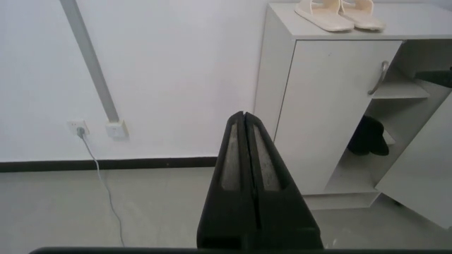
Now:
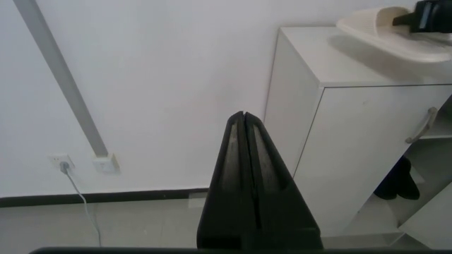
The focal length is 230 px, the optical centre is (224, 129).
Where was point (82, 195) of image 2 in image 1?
[97, 161]
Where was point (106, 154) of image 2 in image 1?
[117, 120]
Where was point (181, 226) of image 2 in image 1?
[183, 189]
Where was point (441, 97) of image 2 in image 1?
[390, 52]
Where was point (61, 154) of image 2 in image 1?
[78, 120]
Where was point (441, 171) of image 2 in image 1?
[407, 132]
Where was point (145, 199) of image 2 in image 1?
[151, 167]
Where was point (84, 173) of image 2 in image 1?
[97, 139]
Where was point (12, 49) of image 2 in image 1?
[46, 20]
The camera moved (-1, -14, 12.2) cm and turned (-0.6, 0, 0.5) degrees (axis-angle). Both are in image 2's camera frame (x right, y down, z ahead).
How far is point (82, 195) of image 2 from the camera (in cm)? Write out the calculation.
Same point in image 1: (97, 161)
Lens distortion: small
With the camera's turn undone = (97, 161) rotated by (0.6, 0, -0.5) degrees = (97, 160)
Disparity in y = 160 − 195 = -35 px
Pixels from centre = 160 − 129 = 31 px
Depth = (focal length × move down − pixels from centre × move ahead) / disparity = (230 × (-14) − 31 × 12.2) / (-35) = (-3220 − 378.2) / (-35) = -3598.2 / (-35) = 102.8 cm
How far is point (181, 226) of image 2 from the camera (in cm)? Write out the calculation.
Same point in image 1: (183, 189)
Lens distortion: small
With the camera's turn undone = (183, 189) rotated by (0.6, 0, -0.5) degrees = (184, 187)
Disparity in y = 187 − 226 = -39 px
Pixels from centre = 187 − 129 = 58 px
Depth = (focal length × move down − pixels from centre × move ahead) / disparity = (230 × (-14) − 58 × 12.2) / (-39) = (-3220 − 707.6) / (-39) = -3927.6 / (-39) = 100.7 cm
